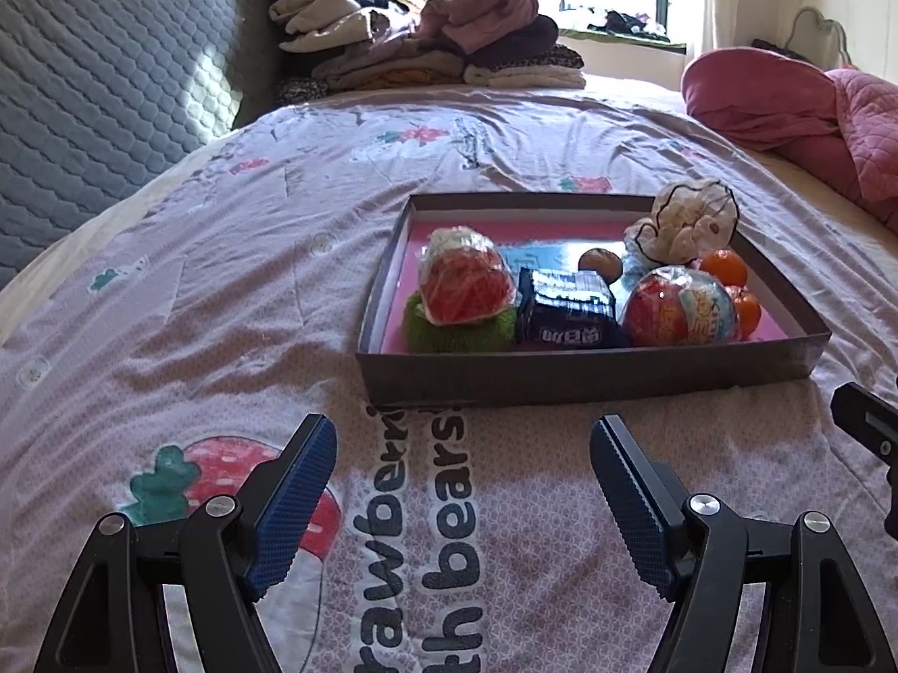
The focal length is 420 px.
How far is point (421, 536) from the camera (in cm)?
15.6
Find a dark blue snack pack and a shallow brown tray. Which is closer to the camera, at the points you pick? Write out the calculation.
Dark blue snack pack: pixel (568, 313), depth: about 22.9 cm
Shallow brown tray: pixel (580, 379), depth: about 20.5 cm
Comparison: 20.5 < 22.9
Closer to the camera: shallow brown tray
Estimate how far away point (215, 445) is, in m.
0.18
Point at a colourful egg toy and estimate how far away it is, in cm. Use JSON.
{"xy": [677, 307], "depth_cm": 20.7}
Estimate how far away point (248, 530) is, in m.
0.07
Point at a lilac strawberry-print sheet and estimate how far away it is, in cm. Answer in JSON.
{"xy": [205, 266], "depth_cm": 33.1}
